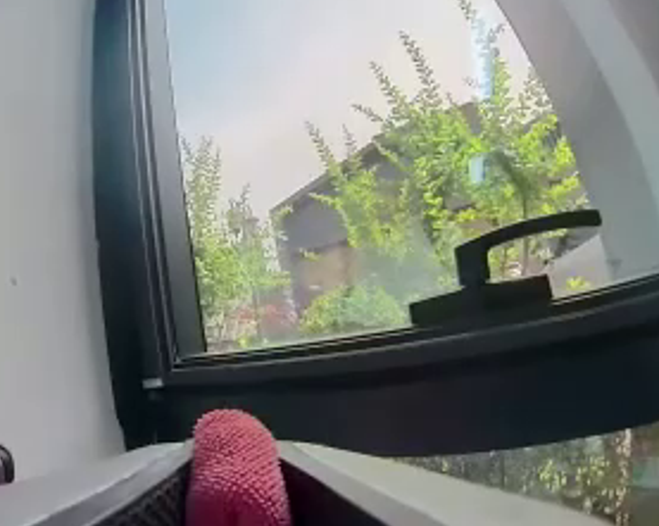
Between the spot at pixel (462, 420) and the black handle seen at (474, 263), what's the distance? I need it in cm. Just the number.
12.7
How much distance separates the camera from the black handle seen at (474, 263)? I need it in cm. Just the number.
30.8
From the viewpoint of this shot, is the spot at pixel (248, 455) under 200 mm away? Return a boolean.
True
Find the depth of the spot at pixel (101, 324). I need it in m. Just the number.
0.336
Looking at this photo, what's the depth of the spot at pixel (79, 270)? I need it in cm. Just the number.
32.7
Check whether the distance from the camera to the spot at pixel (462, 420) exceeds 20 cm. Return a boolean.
True
